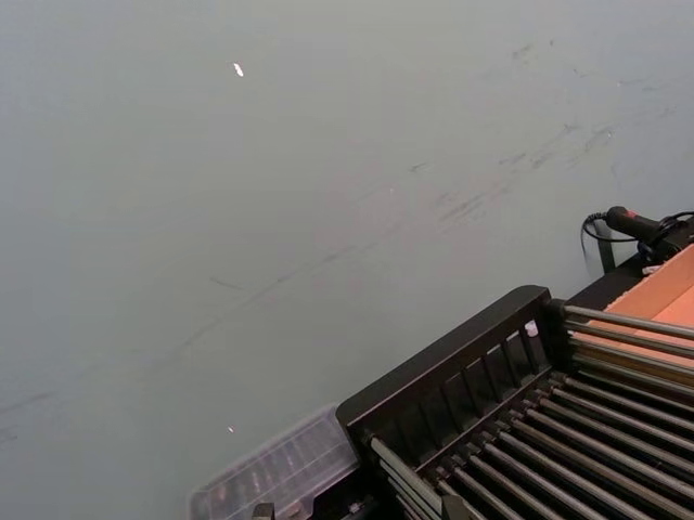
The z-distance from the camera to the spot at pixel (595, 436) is 13.3 in.
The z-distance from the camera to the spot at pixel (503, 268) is 21.9 in.
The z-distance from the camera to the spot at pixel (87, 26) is 12.7 in.
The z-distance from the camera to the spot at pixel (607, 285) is 22.6 in.
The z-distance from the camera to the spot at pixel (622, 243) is 23.6 in.
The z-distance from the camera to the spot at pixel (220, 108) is 14.6 in.
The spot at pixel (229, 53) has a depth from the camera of 14.1 in.
